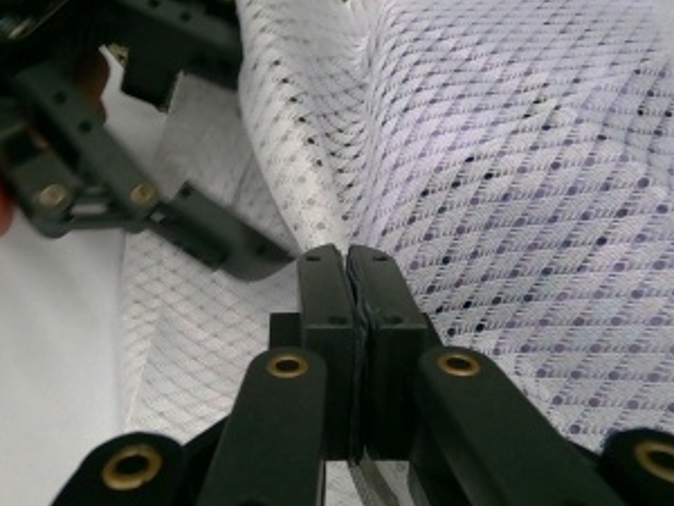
> The spot at (367,394) vs the spot at (632,306), which is nearer the lens?
Of the two, the spot at (367,394) and the spot at (632,306), the one nearest the camera is the spot at (367,394).
> From this vantage point, how far off is the spot at (210,196)?
The image puts the spot at (210,196) at a depth of 153 mm.
> Depth of the spot at (326,104) from the viewer?
From where the picture was taken, the spot at (326,104) is about 164 mm away.
> Check if the spot at (504,403) is closer to camera than the spot at (61,441).
Yes.
> Estimate the real-world distance between the spot at (210,196) and the spot at (144,284).
The vector from the spot at (210,196) to the spot at (144,284) has a length of 67 mm.
